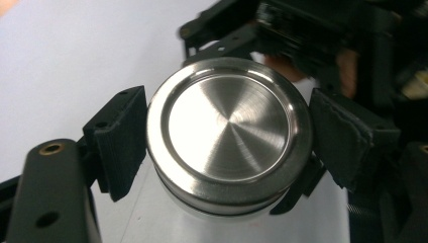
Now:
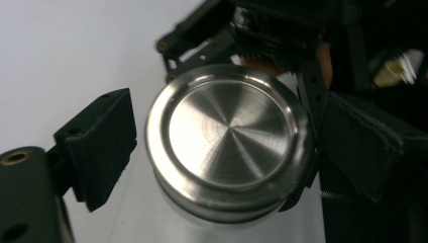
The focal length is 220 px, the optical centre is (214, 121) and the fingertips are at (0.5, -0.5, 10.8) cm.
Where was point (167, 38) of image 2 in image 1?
[190, 25]
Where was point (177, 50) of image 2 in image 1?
[199, 38]
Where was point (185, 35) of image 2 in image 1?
[207, 24]
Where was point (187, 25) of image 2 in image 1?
[210, 14]
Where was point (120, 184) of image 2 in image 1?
[138, 178]
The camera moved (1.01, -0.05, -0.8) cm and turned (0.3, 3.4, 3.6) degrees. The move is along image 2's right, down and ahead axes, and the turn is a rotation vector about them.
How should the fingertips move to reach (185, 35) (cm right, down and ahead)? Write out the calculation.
In image 1: (207, 24)
Lens distortion: small
Corrected for the turn = (207, 24) rotated by (-0.3, -3.4, -3.6) degrees = (188, 26)
Parallax in y = 26 - 35 = -9 px, too small to triangulate
Depth by eye ≈ 14.9 cm
Right of the camera = (x - centre x) * depth / focal length = (185 - 214) * 14.9 / 220 = -2.0 cm
Down from the camera = (y - centre y) * depth / focal length = (35 - 121) * 14.9 / 220 = -5.8 cm
From the fingertips = (right, down, depth) - fingertips = (-2.0, -5.8, 14.9) - (0.5, -0.5, 10.8) = (-2.5, -5.3, 4.1) cm
Between the fingers? no
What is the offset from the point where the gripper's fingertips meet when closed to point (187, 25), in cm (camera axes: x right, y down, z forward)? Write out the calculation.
In image 1: (210, 14)
Lens distortion: too large to triangulate
Depth by eye ≈ 14.7 cm
Right of the camera = (x - centre x) * depth / focal length = (187 - 214) * 14.7 / 220 = -1.8 cm
Down from the camera = (y - centre y) * depth / focal length = (25 - 121) * 14.7 / 220 = -6.4 cm
From the fingertips = (right, down, depth) - fingertips = (-1.8, -6.4, 14.7) - (0.5, -0.5, 10.8) = (-2.3, -5.9, 3.9) cm
Between the fingers? no
